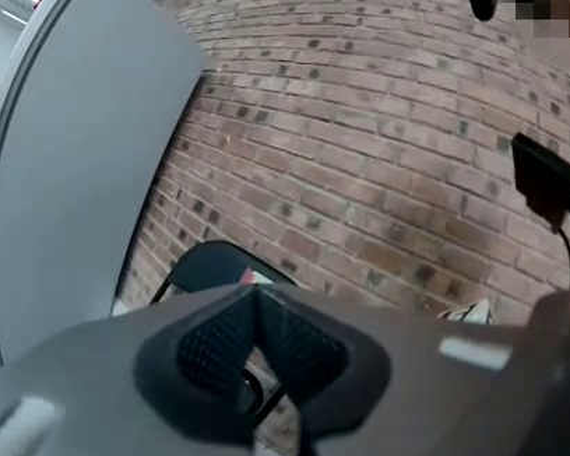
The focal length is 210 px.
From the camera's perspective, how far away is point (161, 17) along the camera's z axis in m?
0.35

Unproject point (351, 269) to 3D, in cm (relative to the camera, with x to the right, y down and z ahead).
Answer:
(15.5, 9.9, 50.6)

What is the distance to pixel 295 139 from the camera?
544 millimetres

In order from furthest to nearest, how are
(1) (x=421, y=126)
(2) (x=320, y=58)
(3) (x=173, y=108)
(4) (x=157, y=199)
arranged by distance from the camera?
(4) (x=157, y=199) > (3) (x=173, y=108) > (2) (x=320, y=58) > (1) (x=421, y=126)

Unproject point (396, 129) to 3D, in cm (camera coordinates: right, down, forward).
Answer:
(28.0, -22.7, 46.1)

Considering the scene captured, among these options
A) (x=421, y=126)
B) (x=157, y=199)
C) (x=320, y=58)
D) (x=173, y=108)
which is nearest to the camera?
(x=421, y=126)

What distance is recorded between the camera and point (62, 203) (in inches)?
15.91

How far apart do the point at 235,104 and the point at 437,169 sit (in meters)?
0.62

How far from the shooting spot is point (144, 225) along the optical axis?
0.75 metres

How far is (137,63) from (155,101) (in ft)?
0.44

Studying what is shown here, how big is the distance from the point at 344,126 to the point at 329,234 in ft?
0.91

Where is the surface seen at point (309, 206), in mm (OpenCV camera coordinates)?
(62, -54, 536)

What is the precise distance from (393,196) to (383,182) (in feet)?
0.13

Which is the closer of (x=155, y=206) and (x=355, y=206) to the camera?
(x=355, y=206)

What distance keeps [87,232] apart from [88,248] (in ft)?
0.21

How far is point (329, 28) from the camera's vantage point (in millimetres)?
495

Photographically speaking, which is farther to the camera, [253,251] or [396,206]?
[253,251]

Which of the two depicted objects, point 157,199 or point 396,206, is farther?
point 157,199

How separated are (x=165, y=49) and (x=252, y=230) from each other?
621 mm

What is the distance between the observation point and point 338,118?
50.5 centimetres

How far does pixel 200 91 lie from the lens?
66.5 cm

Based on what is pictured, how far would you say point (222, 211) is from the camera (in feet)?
2.04

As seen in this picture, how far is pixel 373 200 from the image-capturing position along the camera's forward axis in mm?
487
